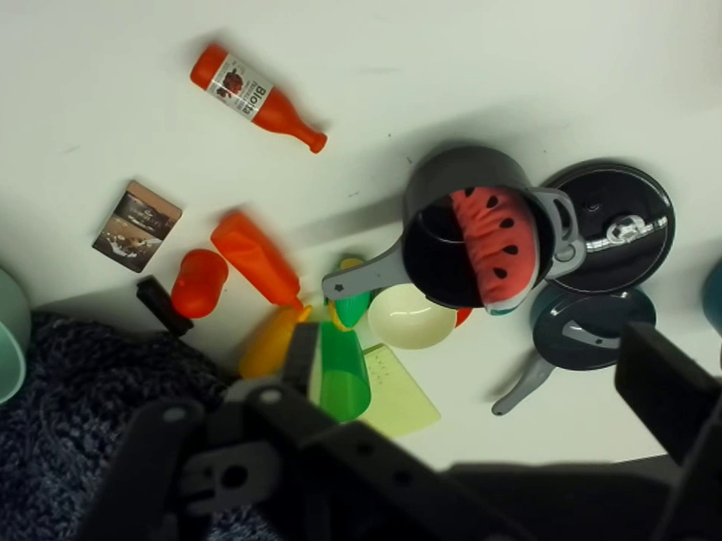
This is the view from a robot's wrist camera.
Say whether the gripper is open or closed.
Open

Who's closer to the camera, the black saucepan at <466, 170> or the spot at pixel <675, 403>? Use a full sentence.
Between the spot at pixel <675, 403> and the black saucepan at <466, 170>, the nearer to the camera turns out to be the spot at pixel <675, 403>.

camera to the spot at pixel <272, 313> distance pls
[mm] Use a full sentence.
The spot at pixel <272, 313> is at a depth of 565 millimeters.

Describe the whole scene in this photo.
Toy kitchen items are scattered on a white surface, including dark pots, red and yellow bottles, a cream bowl and a green cup. A plush watermelon slice sits in a dark pot near the middle. Dark gripper parts appear along the bottom and right, with a dark, fuzzy fabric at the lower left.

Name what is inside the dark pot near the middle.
A plush watermelon slice

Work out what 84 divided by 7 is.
84 divided by 7 is 12.

